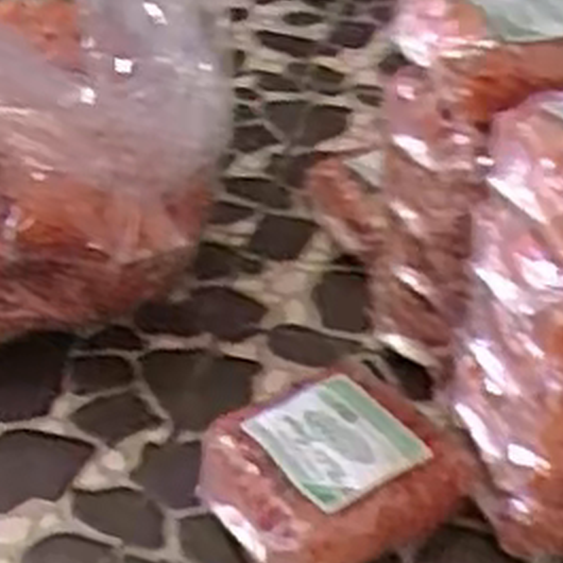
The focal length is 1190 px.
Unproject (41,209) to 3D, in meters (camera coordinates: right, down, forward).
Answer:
(-0.163, -0.049, 0.802)

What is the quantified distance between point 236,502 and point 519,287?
0.23 metres

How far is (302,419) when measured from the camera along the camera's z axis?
0.79 meters

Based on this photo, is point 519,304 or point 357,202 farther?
point 357,202

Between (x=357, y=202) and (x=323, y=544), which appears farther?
(x=357, y=202)

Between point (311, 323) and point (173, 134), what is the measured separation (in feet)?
0.72

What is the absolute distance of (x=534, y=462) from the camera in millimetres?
730

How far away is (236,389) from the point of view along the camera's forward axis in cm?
90.9

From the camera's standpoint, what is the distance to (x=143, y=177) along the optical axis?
0.80m

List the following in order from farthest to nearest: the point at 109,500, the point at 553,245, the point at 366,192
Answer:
the point at 366,192
the point at 109,500
the point at 553,245

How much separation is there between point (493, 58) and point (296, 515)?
0.995ft

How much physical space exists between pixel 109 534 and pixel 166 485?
2.14 inches

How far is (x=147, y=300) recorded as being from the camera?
86.5 cm

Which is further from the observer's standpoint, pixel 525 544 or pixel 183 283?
pixel 183 283

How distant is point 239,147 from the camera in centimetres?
106.8

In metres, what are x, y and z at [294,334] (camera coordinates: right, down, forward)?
(0.010, 0.041, 0.927)

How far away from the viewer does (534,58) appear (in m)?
0.74

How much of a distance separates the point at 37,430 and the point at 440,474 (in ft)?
0.92

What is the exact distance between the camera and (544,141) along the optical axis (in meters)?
0.67

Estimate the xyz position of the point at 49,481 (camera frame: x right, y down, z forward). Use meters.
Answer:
(-0.159, 0.137, 0.818)

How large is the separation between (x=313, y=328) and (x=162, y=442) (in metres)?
0.17

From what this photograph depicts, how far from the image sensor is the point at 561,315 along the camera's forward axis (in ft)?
2.14

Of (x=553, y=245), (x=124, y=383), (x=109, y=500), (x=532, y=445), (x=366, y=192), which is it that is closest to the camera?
(x=553, y=245)
